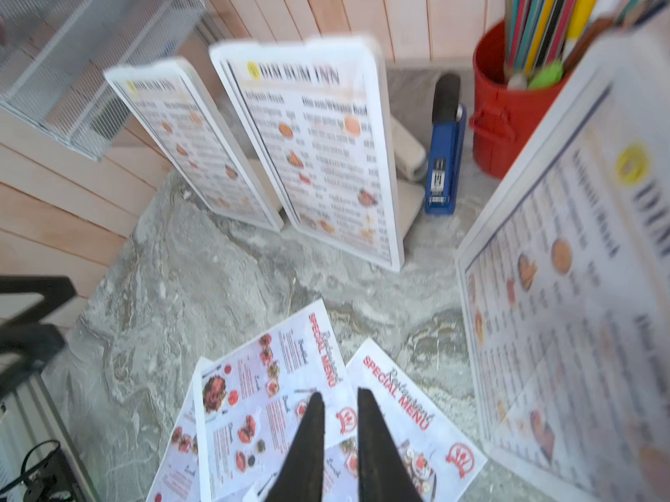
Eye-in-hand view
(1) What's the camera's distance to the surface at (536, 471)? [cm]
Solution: 17.1
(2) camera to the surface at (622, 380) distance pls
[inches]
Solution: 4.3
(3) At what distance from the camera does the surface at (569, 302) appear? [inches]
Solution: 5.4
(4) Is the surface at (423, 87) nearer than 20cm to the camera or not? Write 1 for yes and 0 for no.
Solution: 0
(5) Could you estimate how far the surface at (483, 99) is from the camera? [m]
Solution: 0.241
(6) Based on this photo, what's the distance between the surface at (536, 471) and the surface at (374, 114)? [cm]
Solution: 23.5
